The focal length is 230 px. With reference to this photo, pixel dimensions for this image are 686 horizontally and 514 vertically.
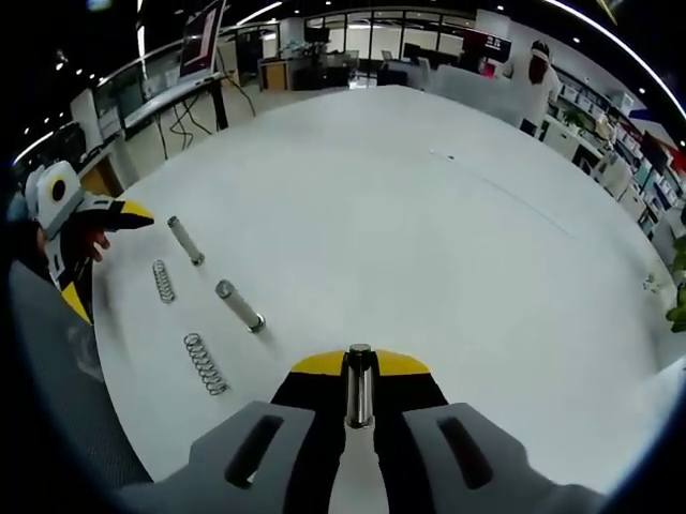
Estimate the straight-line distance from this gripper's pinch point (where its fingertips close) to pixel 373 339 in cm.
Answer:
4.0

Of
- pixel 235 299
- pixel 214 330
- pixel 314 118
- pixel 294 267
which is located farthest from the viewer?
pixel 314 118

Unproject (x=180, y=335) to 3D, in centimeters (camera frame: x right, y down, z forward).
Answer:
(-15.3, 7.4, 15.1)

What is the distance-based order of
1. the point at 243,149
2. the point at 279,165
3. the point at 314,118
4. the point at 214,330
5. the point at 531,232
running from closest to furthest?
the point at 214,330
the point at 531,232
the point at 279,165
the point at 243,149
the point at 314,118

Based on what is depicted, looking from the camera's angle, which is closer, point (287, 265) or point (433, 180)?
point (287, 265)

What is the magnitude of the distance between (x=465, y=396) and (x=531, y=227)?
0.858 feet

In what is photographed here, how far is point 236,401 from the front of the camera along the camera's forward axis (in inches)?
4.92

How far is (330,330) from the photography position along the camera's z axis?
6.58 inches

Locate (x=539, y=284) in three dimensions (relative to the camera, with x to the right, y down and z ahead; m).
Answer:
(0.218, 0.036, 0.194)

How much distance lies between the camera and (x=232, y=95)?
3260 mm

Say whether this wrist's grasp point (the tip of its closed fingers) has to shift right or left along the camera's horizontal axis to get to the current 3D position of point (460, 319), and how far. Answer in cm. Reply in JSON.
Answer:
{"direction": "right", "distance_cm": 8.9}

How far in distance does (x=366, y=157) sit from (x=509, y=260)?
25.8 cm

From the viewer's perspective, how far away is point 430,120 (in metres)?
0.508

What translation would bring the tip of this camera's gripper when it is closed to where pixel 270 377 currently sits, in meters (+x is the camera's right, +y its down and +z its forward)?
(-0.063, 0.029, 0.015)

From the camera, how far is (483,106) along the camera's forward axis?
73.3 centimetres

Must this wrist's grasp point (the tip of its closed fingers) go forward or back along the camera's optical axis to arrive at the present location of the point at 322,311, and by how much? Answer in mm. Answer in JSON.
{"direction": "forward", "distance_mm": 52}

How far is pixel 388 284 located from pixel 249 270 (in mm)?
129

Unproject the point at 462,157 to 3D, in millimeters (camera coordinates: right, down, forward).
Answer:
(213, -182, 370)

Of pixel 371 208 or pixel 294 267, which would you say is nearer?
pixel 294 267

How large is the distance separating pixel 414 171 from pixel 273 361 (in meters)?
0.306

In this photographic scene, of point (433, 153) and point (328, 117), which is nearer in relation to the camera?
point (433, 153)

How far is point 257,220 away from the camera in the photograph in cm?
24.3

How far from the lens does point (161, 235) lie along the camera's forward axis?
0.747 feet

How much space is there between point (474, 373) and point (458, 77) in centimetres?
116.8

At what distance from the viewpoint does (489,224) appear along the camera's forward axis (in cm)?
25.2

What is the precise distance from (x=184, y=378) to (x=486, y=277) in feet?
0.962

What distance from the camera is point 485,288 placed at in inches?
7.55
